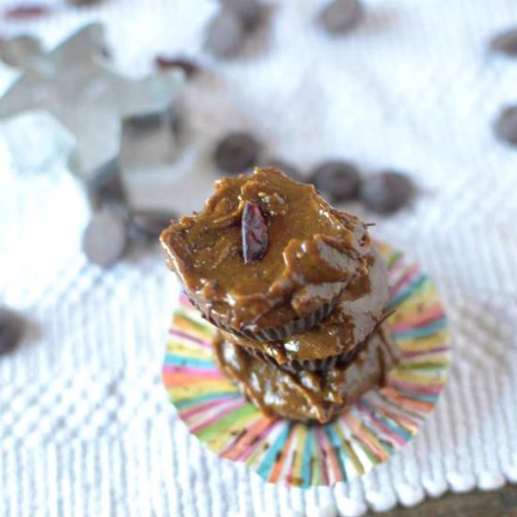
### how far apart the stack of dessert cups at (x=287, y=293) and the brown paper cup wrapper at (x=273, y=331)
Somewhere around 1.3 centimetres.

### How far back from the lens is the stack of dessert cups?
Looks like 32.0 centimetres.

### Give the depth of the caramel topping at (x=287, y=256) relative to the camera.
31.9 centimetres.

